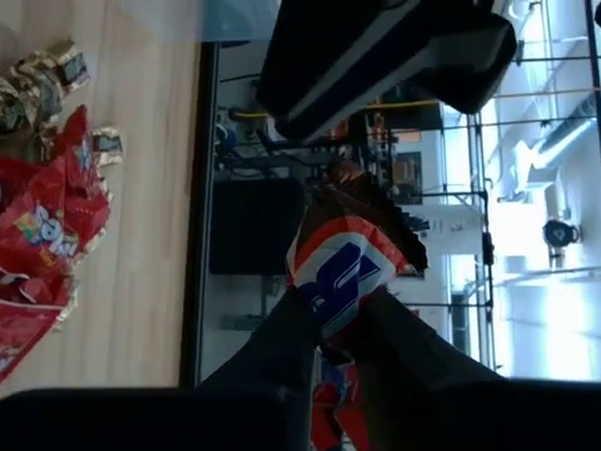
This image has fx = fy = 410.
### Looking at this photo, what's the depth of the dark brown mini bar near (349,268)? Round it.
~0.1 metres

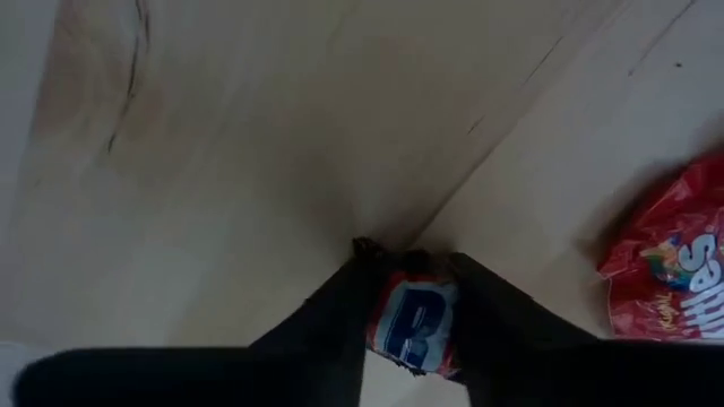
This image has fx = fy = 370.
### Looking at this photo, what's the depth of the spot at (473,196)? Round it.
~0.1 metres

